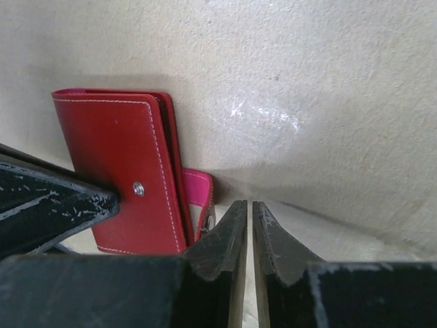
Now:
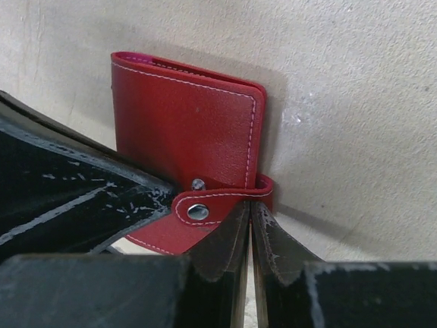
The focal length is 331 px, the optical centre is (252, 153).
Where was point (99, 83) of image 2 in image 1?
[45, 108]
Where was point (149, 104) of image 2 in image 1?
[75, 118]
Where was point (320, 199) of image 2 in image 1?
[225, 183]
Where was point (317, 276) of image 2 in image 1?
on the gripper
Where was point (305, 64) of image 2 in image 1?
[189, 71]
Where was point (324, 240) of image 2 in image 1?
hidden
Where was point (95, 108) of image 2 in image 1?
[46, 129]
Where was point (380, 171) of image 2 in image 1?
[262, 152]
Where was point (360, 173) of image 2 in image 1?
[248, 156]
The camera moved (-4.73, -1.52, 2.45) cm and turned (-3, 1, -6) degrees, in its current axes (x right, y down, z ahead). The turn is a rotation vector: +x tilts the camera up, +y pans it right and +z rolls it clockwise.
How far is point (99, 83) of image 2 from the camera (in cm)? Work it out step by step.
In image 1: (45, 108)
Lens distortion: small
Without the rotation = (45, 108) rotated by (3, -1, 6) degrees = (42, 67)
Parallax in x = 42 - 99 = -57 px
Pixels from centre = 42 - 252 = -210 px
Depth = (focal length * move right - pixels from centre * move ahead) / parallax = (331 * (-4.73) - (-210) * 2.45) / (-57) = (-1565.63 - (-514.5)) / (-57) = -1051.13 / (-57) = 18.4 cm
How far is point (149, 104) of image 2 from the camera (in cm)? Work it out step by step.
In image 1: (75, 118)
Lens distortion: small
Without the rotation = (75, 118) rotated by (3, -1, 6) degrees = (72, 81)
Parallax in x = 72 - 149 = -77 px
Pixels from centre = 72 - 252 = -180 px
Depth = (focal length * move right - pixels from centre * move ahead) / parallax = (331 * (-4.73) - (-180) * 2.45) / (-77) = (-1565.63 - (-441)) / (-77) = -1124.63 / (-77) = 14.6 cm
